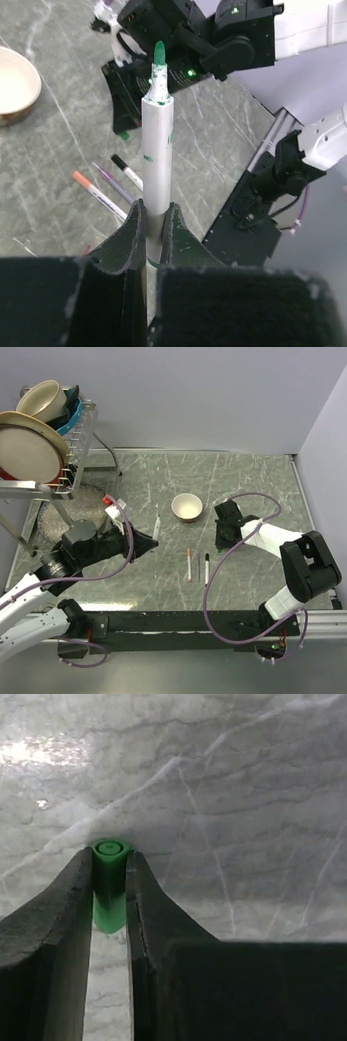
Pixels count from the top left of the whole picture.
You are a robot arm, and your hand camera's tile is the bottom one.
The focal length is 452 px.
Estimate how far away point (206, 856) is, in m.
0.15
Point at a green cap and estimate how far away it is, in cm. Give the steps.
Location: (109, 883)
Endpoints: (111, 840), (111, 933)
Size in the image = 933 - 840 = 93 px
True size ≈ 3.2 cm
Distance from the camera = focal length × true size / size in the image = 452 × 3.2 / 93 = 15.6 cm
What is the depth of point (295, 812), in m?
0.14
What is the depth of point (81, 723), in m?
0.13
